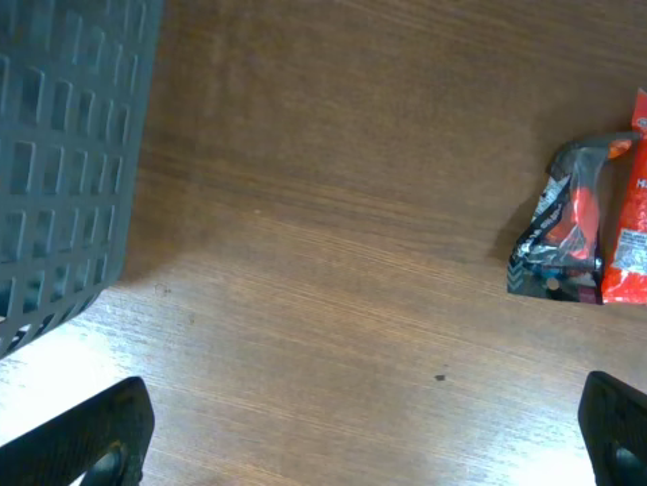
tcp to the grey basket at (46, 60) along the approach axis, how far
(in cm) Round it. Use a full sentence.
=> Counting only the direction the gripper points, the grey basket at (46, 60) is ahead of the jaw tips by 17 centimetres.
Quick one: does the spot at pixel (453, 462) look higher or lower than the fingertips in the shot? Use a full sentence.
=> The spot at pixel (453, 462) is lower in the shot.
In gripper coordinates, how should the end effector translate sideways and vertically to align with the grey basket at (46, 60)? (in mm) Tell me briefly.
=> You'd move 167 millimetres to the left and 59 millimetres up.
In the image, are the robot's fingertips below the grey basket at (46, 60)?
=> Yes.
